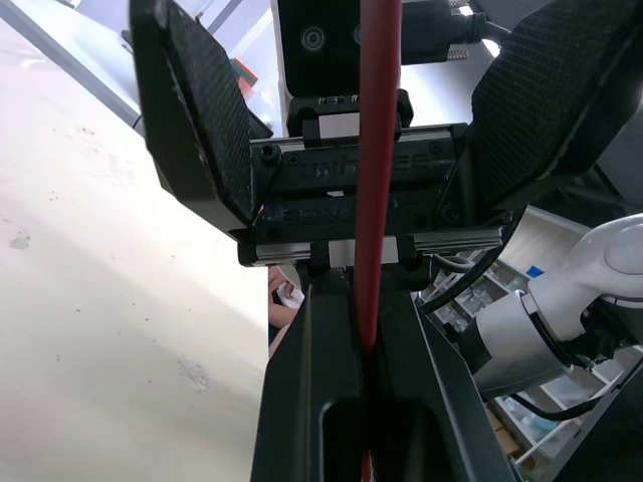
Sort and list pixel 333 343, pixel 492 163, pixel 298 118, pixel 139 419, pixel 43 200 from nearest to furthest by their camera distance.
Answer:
pixel 333 343 → pixel 492 163 → pixel 298 118 → pixel 139 419 → pixel 43 200

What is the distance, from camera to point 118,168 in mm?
397

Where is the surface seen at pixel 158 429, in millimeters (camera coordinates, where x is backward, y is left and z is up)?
(-206, 85, -99)

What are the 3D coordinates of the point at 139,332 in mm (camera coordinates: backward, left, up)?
(-250, 115, -58)

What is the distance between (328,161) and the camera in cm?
11.7

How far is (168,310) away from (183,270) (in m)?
0.063

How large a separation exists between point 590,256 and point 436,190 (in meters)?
0.192

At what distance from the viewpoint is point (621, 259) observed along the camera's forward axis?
228 mm

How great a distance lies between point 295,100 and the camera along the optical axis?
0.422ft

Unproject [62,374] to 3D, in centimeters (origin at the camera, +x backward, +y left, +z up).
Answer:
(-18.9, 12.5, -6.4)

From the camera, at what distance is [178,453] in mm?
204

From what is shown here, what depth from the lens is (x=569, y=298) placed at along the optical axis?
24.7cm

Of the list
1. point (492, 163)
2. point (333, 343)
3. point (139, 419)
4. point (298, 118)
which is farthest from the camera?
point (139, 419)

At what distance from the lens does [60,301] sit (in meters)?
0.222

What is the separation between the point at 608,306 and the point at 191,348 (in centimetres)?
26.7

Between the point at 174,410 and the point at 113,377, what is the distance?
0.039 metres

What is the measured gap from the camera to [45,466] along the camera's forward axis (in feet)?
0.507

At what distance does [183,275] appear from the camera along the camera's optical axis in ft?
1.118

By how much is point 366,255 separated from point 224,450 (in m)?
0.217

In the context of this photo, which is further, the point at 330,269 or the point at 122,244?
the point at 122,244

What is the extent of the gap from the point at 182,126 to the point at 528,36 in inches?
2.43

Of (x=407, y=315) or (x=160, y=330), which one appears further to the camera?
(x=160, y=330)

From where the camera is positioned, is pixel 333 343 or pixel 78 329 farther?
pixel 78 329
